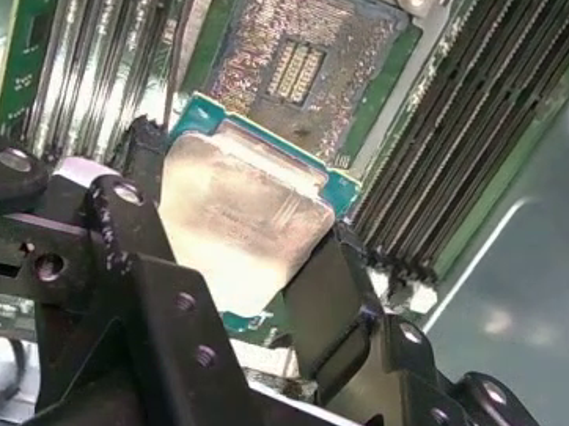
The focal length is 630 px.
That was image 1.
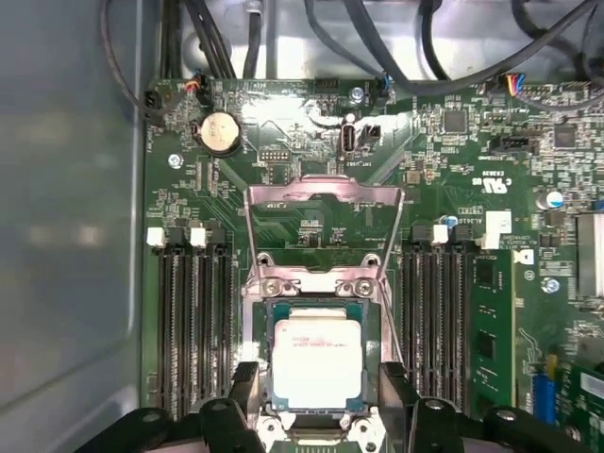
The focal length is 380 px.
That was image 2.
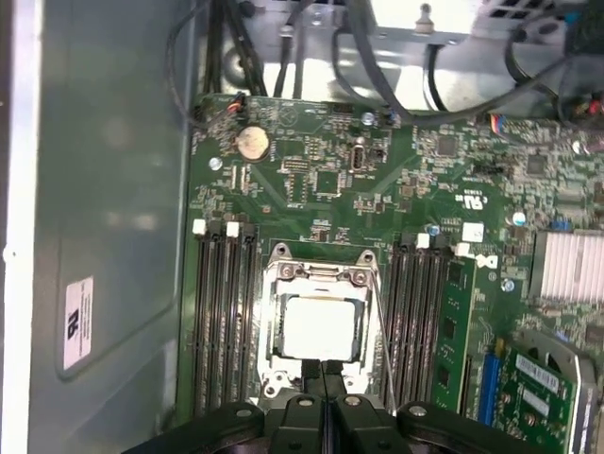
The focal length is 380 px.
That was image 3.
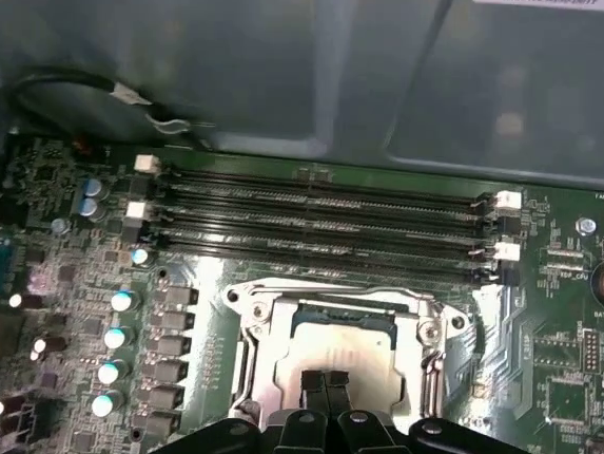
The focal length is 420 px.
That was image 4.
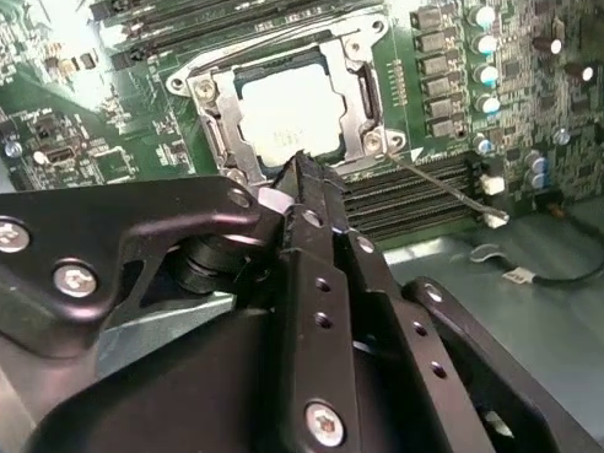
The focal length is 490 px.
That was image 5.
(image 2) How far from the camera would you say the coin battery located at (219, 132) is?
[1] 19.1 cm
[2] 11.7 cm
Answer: [1] 19.1 cm
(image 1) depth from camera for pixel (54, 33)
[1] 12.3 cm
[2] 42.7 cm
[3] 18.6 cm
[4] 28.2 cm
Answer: [3] 18.6 cm
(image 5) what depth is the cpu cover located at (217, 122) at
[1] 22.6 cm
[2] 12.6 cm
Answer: [1] 22.6 cm
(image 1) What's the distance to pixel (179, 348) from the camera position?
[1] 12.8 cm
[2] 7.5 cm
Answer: [2] 7.5 cm
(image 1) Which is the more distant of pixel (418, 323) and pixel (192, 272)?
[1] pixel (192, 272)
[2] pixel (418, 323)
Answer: [2] pixel (418, 323)
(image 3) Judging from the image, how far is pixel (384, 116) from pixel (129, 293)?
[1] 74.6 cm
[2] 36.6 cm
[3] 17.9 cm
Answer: [3] 17.9 cm
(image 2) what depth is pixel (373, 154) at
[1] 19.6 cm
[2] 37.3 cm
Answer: [1] 19.6 cm
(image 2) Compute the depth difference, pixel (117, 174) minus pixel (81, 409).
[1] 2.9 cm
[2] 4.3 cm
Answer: [1] 2.9 cm
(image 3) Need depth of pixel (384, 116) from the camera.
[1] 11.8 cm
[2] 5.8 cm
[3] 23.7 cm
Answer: [3] 23.7 cm
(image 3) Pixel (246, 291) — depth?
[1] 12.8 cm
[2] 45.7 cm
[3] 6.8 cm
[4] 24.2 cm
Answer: [4] 24.2 cm
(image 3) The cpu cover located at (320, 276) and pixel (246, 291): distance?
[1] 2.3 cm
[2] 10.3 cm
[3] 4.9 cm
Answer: [3] 4.9 cm
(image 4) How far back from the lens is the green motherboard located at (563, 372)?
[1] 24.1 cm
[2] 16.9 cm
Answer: [2] 16.9 cm
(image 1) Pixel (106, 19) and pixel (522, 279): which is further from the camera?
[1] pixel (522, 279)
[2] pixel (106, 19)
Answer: [1] pixel (522, 279)
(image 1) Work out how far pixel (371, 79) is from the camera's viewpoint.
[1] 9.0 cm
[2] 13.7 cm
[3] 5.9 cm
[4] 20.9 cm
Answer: [4] 20.9 cm
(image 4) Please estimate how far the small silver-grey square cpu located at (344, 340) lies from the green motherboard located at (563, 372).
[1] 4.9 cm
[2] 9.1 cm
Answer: [2] 9.1 cm
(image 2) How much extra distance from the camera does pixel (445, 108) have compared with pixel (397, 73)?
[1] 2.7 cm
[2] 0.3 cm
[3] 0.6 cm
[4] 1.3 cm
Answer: [1] 2.7 cm
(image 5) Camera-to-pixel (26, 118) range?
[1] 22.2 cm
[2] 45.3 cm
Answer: [1] 22.2 cm
